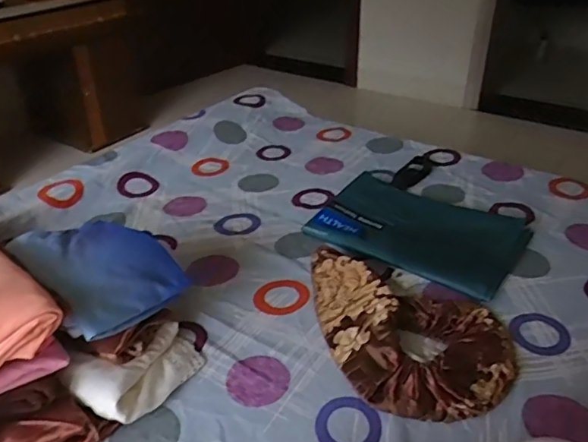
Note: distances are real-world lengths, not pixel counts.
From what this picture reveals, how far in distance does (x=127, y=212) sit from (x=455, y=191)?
708 mm

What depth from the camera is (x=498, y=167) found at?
1.25 meters

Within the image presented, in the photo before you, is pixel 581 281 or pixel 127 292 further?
pixel 581 281

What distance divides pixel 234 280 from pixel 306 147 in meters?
0.52

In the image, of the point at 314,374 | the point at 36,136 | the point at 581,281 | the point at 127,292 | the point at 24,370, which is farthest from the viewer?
the point at 36,136

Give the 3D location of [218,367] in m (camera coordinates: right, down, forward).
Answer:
(-0.112, 0.217, 0.798)

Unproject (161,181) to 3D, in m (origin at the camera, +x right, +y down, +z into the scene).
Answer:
(-0.312, -0.092, 1.271)

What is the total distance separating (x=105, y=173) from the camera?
1214 millimetres

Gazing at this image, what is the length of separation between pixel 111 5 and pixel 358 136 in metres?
1.16

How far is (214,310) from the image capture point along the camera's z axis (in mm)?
901

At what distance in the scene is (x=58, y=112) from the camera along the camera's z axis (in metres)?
2.28

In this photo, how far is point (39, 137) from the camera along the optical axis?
2.37 m

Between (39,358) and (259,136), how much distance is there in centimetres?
91.3

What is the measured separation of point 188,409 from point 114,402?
4.20 inches

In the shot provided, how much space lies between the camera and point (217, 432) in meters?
0.71

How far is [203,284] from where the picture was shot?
943 mm

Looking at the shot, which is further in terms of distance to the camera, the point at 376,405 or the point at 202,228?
the point at 202,228

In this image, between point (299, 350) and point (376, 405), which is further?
point (299, 350)

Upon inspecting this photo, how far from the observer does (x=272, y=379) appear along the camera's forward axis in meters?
0.78

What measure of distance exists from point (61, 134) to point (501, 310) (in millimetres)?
2060

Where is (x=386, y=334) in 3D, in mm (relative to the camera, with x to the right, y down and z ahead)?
(133, 164, 785)

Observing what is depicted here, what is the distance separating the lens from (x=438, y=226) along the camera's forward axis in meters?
1.04

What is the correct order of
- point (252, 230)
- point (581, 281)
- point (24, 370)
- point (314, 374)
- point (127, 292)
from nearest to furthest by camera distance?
point (24, 370) → point (127, 292) → point (314, 374) → point (581, 281) → point (252, 230)
